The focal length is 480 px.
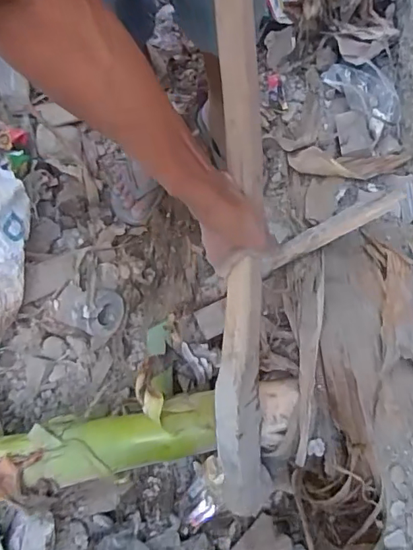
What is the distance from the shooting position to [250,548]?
27.25 inches

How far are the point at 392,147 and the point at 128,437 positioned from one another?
2.544ft

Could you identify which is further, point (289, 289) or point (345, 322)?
point (289, 289)

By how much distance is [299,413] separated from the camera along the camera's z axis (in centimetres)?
64.9

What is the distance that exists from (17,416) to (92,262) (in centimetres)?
28.4

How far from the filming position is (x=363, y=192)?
2.999 feet

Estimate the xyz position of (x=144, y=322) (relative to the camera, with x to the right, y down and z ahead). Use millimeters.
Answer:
(-114, 90, 928)

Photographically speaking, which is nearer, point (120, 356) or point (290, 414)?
point (290, 414)

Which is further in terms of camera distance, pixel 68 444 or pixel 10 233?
pixel 10 233

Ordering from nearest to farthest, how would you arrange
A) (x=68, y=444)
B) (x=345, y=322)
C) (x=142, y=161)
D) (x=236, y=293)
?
(x=142, y=161), (x=236, y=293), (x=68, y=444), (x=345, y=322)

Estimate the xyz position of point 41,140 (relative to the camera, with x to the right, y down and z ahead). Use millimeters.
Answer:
(-332, -276, 1020)

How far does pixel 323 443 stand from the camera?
2.078 feet

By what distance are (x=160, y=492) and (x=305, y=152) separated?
685 mm

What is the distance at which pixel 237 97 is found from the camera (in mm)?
456

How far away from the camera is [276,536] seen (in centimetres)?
68.3

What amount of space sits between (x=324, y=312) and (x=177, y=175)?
1.282 ft

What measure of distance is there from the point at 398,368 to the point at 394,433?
87mm

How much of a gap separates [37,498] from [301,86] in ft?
3.02

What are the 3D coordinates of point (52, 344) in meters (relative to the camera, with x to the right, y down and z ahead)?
(-0.268, 0.122, 0.888)

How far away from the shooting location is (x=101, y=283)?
0.92 m

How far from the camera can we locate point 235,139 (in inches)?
18.62

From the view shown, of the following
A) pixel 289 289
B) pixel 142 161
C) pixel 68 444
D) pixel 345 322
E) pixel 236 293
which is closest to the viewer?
pixel 142 161

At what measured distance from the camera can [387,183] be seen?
0.92m
